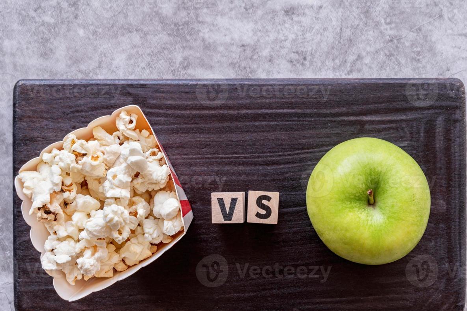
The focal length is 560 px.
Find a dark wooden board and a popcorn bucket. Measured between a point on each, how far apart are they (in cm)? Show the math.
Dark wooden board: at (265, 162), depth ~ 37.9 cm
Popcorn bucket: at (44, 234), depth ~ 33.2 cm
Difference in the image plane ~ 14.2 cm
Depth difference = 37.9 - 33.2 = 4.7 cm
Straight-line distance = sqrt(difference in the image plane**2 + depth difference**2) = sqrt(14.2**2 + 4.7**2) = 15.0 cm
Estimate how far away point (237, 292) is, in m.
0.381
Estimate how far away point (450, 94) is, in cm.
38.0
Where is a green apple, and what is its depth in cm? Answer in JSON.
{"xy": [368, 200], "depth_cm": 33.4}
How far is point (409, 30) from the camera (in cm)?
40.1
